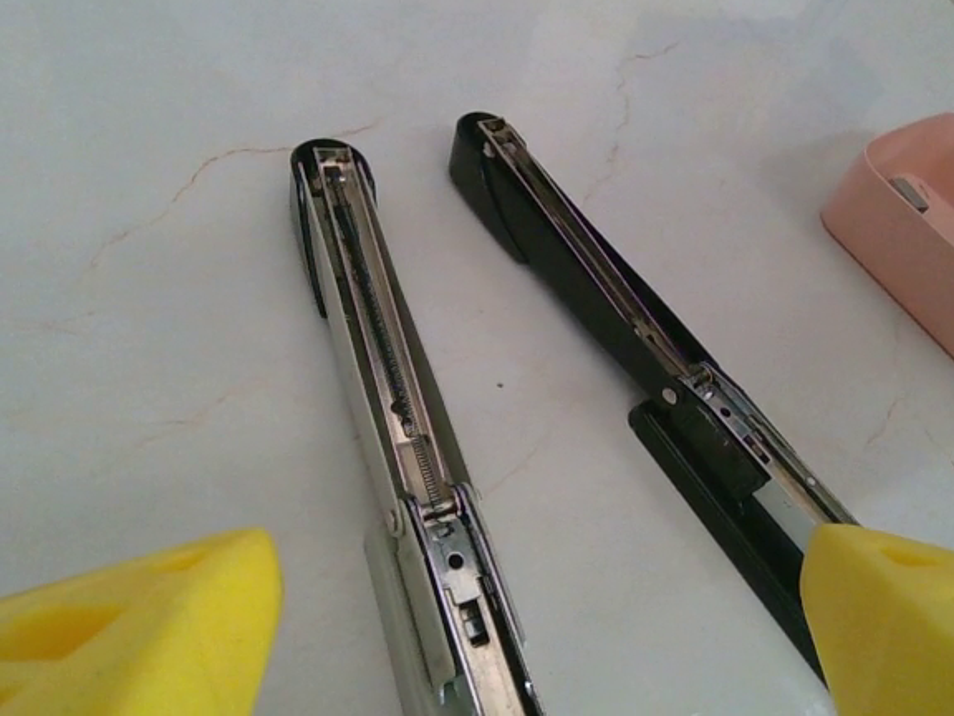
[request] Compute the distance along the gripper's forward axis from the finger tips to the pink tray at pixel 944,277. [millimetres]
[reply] Roughly 212 millimetres ahead of the tips.
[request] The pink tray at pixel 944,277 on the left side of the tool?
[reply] No.
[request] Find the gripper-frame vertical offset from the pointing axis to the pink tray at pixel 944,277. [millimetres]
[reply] Go 42 millimetres down.
